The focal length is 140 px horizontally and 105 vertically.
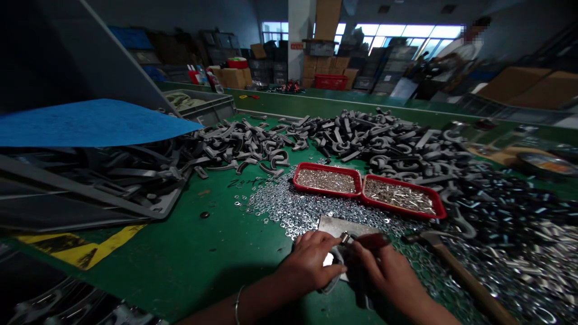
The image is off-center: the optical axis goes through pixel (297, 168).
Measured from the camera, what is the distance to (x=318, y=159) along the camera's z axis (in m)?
0.591

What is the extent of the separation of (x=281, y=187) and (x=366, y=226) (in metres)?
0.277

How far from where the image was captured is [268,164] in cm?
53.9

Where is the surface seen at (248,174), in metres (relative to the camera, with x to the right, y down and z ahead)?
(-0.178, 0.030, 0.507)

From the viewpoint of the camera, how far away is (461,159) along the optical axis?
0.479 m

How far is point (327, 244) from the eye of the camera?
270 millimetres

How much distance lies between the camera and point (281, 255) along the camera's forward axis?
0.313 m

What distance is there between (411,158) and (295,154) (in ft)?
1.408

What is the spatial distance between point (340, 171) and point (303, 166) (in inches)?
4.88

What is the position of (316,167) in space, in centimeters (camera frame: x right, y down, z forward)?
(6.4, 0.0, 46.7)

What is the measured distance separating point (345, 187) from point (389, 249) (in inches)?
9.20

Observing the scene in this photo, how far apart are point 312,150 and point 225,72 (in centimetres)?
145.8

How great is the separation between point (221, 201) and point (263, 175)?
16.5cm

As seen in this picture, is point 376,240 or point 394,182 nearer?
point 376,240

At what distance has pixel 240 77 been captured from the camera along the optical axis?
138.6 cm

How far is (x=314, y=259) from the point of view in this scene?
0.769 feet

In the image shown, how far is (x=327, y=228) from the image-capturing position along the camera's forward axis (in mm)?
352

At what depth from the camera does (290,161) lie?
0.583 metres

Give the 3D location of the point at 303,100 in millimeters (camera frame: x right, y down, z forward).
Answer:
(78, -1168, 1808)
